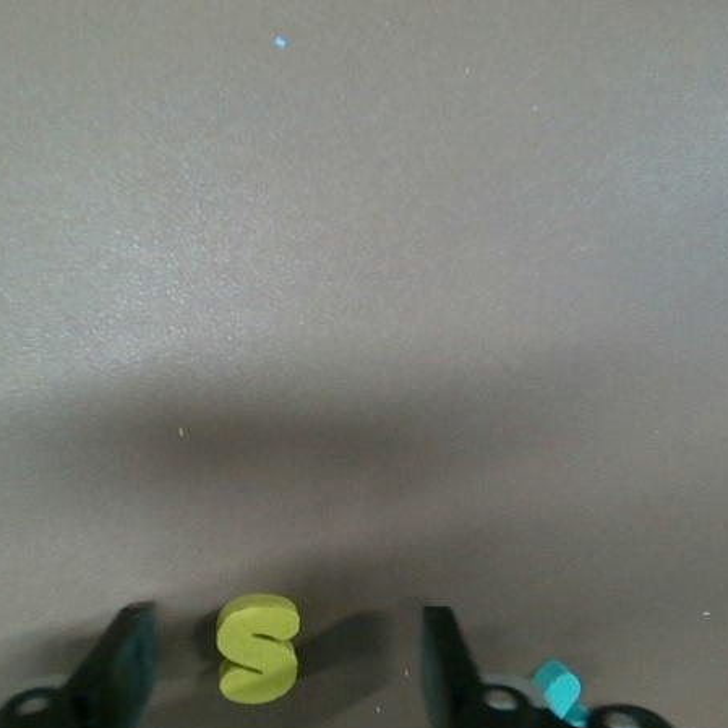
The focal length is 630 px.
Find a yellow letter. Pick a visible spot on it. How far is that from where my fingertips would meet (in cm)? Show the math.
Where the fingertips would meet: at (286, 633), depth ~ 16.4 cm
Yellow letter: at (258, 625), depth ~ 15.3 cm
Forward = object depth - fingertip depth = 15.3 - 16.4 = -1.1 cm
Right of the fingertips ~ -0.6 cm
Down from the fingertips ~ -0.7 cm
Distance = sqrt(forward**2 + right**2 + down**2) = sqrt((-1.1)**2 + (-0.6)**2 + (-0.7)**2) = 1.4 cm
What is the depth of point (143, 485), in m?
0.15
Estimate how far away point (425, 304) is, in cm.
16.0
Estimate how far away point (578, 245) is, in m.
0.17
